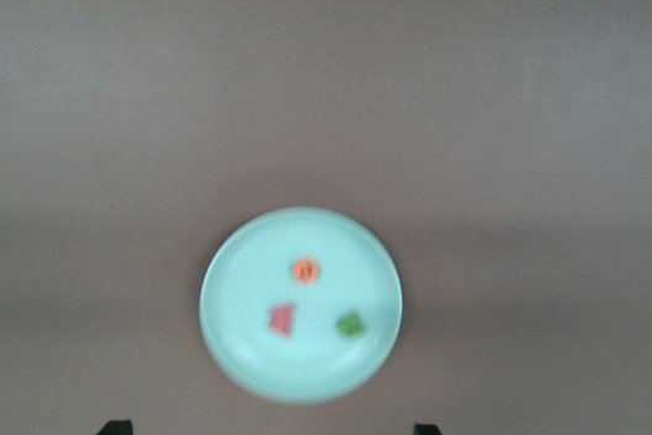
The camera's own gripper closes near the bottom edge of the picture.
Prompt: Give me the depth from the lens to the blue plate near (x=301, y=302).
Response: 0.489 m

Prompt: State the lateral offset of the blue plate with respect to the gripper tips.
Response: Right: 0.006 m

